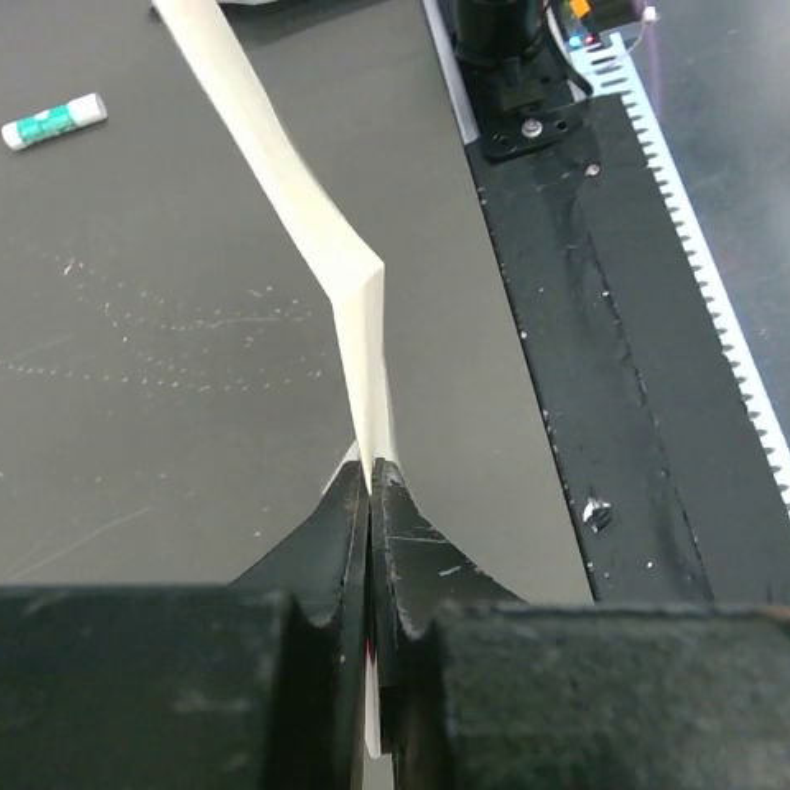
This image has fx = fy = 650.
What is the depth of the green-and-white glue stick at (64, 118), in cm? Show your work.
Real size ≈ 8.6 cm
Endpoints: (5, 140), (104, 104)
Size in pixels = √((104 - 5)² + (140 - 104)²) = 105 px
Distance = focal length × real size / size in pixels = 650 × 8.6 / 105 = 53.2 cm
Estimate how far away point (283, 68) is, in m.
0.508
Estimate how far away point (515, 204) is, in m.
0.439
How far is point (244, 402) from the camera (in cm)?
43.6
